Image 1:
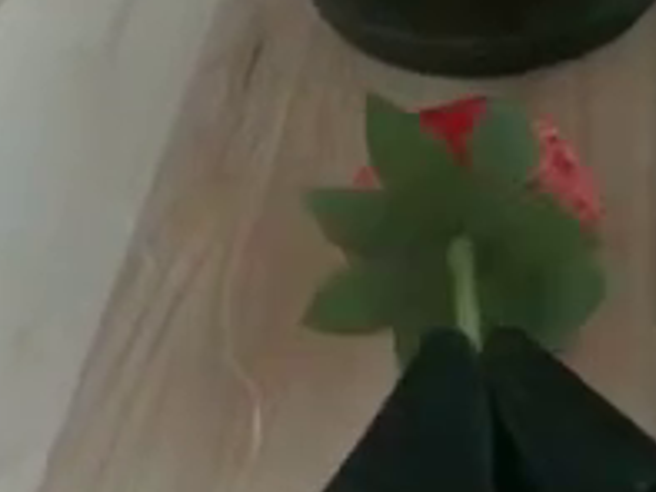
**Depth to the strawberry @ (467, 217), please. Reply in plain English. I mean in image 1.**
The depth of the strawberry @ (467, 217) is 138 millimetres.

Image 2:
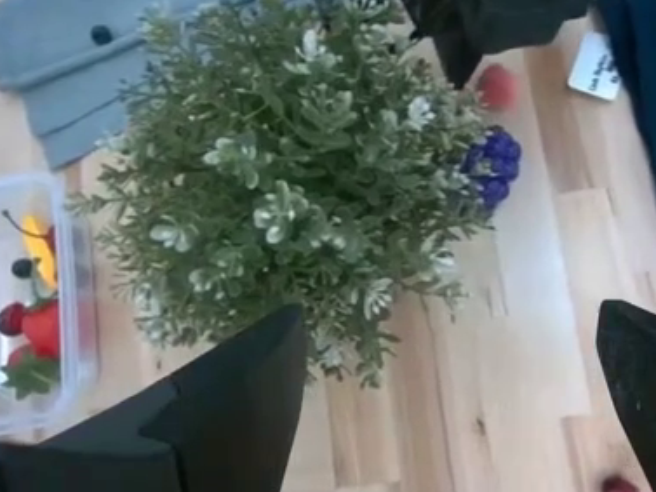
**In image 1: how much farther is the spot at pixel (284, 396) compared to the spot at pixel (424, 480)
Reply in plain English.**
Relative to the camera, the spot at pixel (284, 396) is deeper than the spot at pixel (424, 480) by 70 millimetres.

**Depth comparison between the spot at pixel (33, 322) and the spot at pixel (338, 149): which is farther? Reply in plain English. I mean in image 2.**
Comparing the spot at pixel (338, 149) and the spot at pixel (33, 322), the more distant object is the spot at pixel (33, 322).

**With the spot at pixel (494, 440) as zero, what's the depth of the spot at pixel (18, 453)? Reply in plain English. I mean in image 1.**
The extra depth of the spot at pixel (18, 453) over the spot at pixel (494, 440) is 62 millimetres.

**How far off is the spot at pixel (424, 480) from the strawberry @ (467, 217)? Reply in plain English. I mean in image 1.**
Between the strawberry @ (467, 217) and the spot at pixel (424, 480), the distance is 69 millimetres.

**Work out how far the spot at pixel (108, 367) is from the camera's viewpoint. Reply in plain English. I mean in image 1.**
The distance from the camera to the spot at pixel (108, 367) is 152 millimetres.

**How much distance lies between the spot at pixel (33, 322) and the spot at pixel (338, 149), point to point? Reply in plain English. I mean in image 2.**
The Euclidean distance from the spot at pixel (33, 322) to the spot at pixel (338, 149) measures 289 millimetres.

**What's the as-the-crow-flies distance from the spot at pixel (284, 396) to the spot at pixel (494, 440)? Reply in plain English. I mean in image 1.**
The spot at pixel (284, 396) and the spot at pixel (494, 440) are 62 millimetres apart.

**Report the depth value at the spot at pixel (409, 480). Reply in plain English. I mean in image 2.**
As far as I can tell, the spot at pixel (409, 480) is 375 millimetres from the camera.

